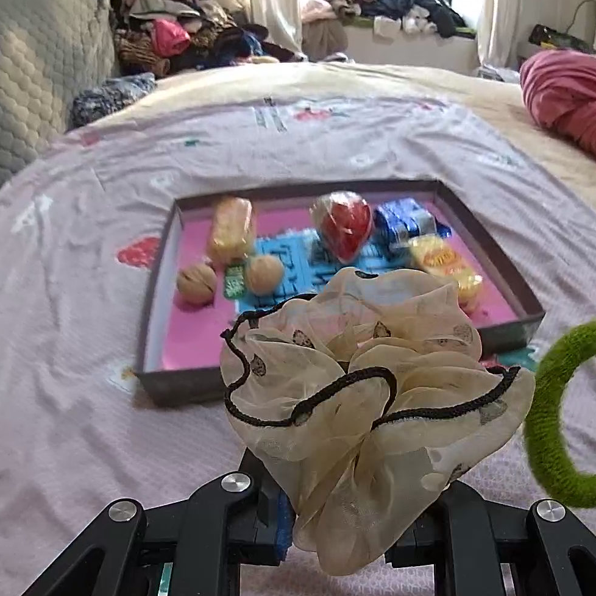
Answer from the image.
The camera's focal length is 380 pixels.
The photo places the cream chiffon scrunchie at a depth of 3 inches.
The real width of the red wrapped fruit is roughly 2 inches.
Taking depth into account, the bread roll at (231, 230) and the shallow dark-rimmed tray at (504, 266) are 10 inches apart.
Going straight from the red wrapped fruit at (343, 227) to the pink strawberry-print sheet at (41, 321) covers 12 inches.
